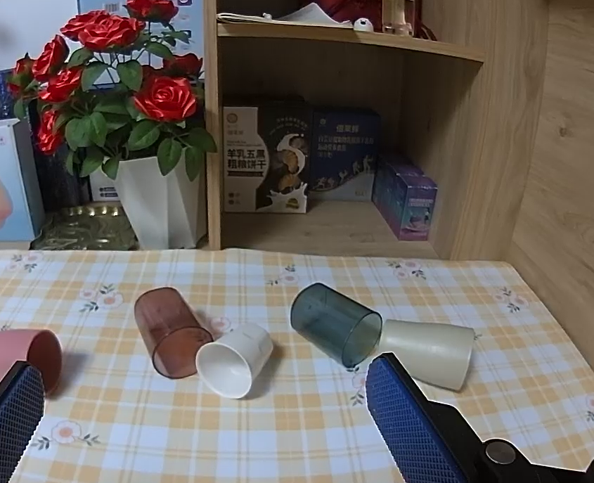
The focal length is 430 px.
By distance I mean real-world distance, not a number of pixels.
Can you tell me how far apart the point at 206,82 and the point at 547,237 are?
1.909 feet

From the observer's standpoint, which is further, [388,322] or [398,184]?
[398,184]

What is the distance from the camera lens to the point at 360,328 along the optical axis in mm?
460

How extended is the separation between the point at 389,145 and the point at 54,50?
72.6 centimetres

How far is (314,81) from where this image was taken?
90.7 cm

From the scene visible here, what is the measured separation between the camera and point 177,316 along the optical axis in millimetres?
434

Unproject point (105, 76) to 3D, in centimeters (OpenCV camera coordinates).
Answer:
(-23.7, -21.6, 49.3)

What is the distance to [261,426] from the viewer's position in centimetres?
39.6

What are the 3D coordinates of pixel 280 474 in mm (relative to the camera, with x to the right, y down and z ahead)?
(-6, 205, 348)

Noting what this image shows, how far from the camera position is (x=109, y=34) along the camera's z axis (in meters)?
0.449

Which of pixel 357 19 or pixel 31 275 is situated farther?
pixel 357 19

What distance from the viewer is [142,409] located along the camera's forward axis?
0.393 m

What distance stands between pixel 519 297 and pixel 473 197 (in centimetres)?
17.9

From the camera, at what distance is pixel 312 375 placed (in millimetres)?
466

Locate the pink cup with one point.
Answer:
(12, 356)

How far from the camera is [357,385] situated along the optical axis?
0.456 metres

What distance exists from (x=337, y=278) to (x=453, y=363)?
25.5 cm

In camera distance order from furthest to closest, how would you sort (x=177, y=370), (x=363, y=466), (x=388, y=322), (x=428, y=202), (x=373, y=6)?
(x=428, y=202), (x=373, y=6), (x=388, y=322), (x=177, y=370), (x=363, y=466)
